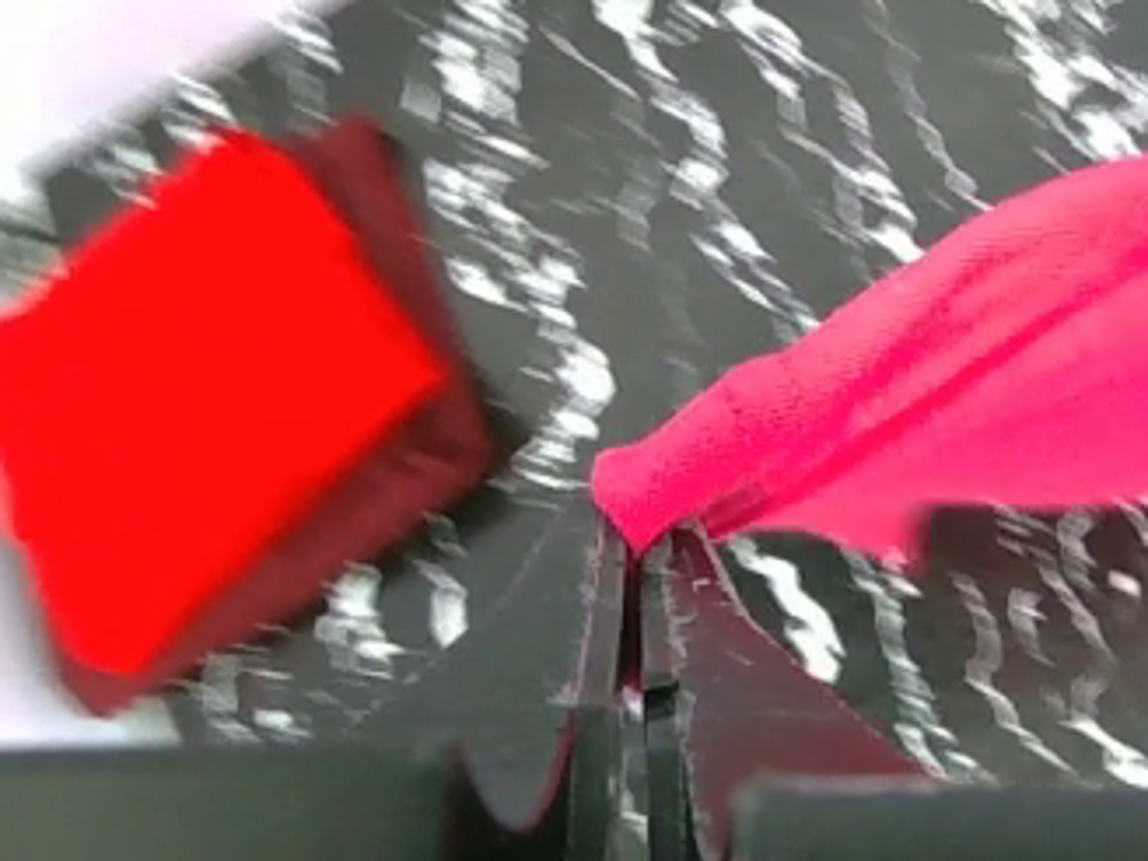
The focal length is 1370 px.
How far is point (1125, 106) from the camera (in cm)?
58.0
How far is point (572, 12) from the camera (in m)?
0.68
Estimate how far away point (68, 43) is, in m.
0.68
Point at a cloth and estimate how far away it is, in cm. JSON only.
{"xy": [173, 404], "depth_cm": 59.3}
